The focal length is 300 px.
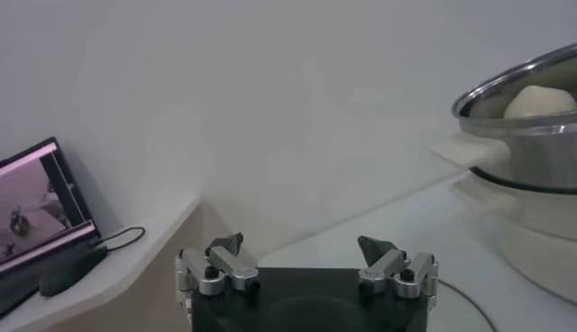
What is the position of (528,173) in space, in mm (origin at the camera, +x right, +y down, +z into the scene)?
(230, 6, 282)

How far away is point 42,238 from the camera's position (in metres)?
0.683

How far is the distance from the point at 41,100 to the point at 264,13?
52.5 cm

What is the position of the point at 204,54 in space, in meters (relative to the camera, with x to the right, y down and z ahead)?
(-0.178, -0.233, 0.612)

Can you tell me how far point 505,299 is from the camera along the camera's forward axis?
1.159 feet

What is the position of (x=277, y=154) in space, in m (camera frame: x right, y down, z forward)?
(-0.028, -0.028, 0.662)

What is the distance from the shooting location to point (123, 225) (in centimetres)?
71.6

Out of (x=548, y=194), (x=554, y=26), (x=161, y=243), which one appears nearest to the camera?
(x=548, y=194)

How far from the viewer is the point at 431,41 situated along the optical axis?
0.594m

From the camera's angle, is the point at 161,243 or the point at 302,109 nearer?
the point at 161,243

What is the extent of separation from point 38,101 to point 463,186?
0.840m

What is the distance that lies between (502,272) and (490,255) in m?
0.036

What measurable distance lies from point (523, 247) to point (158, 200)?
68.4 centimetres

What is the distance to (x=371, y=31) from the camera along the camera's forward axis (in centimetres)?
59.2

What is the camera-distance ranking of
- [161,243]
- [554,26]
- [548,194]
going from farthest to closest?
[554,26] > [161,243] > [548,194]

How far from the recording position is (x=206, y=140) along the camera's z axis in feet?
2.159

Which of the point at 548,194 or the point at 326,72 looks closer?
the point at 548,194

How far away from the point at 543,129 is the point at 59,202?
853mm

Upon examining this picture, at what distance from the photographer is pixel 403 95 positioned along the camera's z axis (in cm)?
62.2

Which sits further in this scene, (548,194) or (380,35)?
(380,35)

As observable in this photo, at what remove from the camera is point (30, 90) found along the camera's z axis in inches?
25.29

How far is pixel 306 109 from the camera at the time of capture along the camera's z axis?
0.634 m

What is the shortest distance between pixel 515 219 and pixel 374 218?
1.094ft
